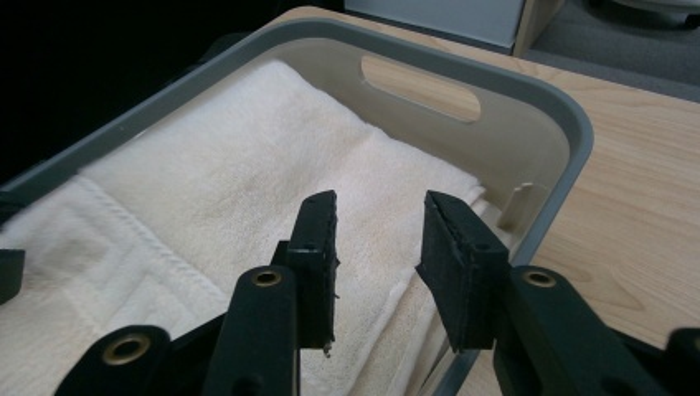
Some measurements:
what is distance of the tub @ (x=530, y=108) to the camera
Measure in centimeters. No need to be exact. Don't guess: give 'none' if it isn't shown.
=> The tub @ (x=530, y=108) lies at roughly 17 cm from the camera.
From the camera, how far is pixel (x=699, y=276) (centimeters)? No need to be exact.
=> Pixel (x=699, y=276) has a depth from the camera of 19 cm.
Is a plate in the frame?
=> no
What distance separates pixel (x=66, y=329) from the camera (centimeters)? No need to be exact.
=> The camera sees pixel (x=66, y=329) at a depth of 13 cm.
